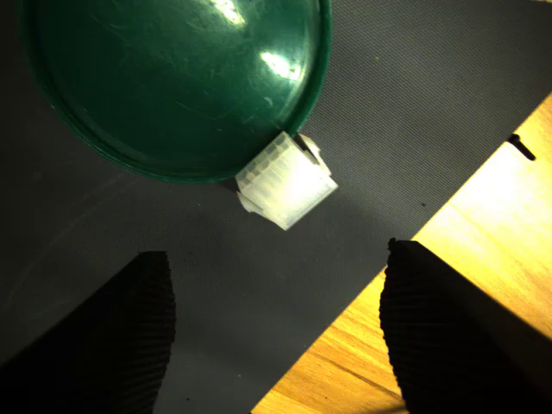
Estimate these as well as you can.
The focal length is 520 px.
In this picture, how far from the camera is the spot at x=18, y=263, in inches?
Approximately 7.0 inches
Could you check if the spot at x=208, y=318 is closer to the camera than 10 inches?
Yep
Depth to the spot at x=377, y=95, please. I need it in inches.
Approximately 6.8 inches
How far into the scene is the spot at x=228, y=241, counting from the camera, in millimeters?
Approximately 186 millimeters
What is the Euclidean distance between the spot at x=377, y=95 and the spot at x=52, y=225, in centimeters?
Approximately 11.6 centimeters
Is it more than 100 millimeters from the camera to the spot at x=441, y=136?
Yep
